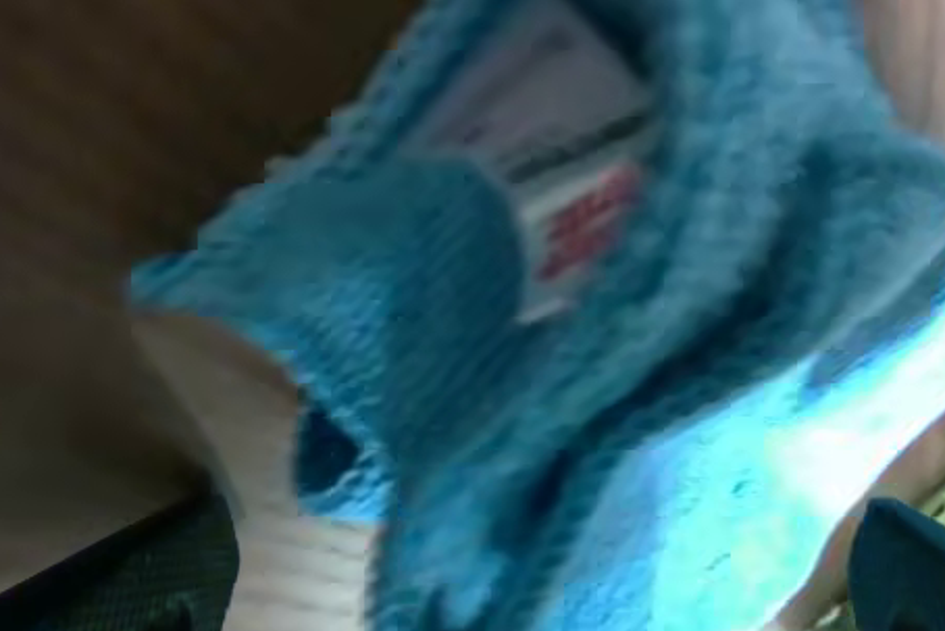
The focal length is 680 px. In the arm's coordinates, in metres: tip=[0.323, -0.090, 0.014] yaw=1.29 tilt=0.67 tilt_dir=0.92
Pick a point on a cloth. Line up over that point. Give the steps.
Cloth: at (610, 459)
Where the gripper would land: (530, 532)
Offset right in the picture ≈ 0.001 m
Offset up in the picture ≈ 0.029 m
Picture right, in the arm's axes = (cos(yaw), sin(yaw)) = (cos(1.29), sin(1.29)) = (0.277, 0.961)
Picture up, in the arm's axes = (-sin(yaw), cos(yaw)) = (-0.961, 0.277)
Move = offset right × picture right + offset up × picture up = 0.001 × (0.277, 0.961) + 0.029 × (-0.961, 0.277) = (-0.028, 0.009) m
New position = tip + move = (0.323, -0.090) + (-0.028, 0.009) = (0.295, -0.081) m
Distance to move = √((-0.028)² + 0.009²) = 0.029 m
Already lined up (within 0.02 m)? 0.029 ≥ 0.02, so no
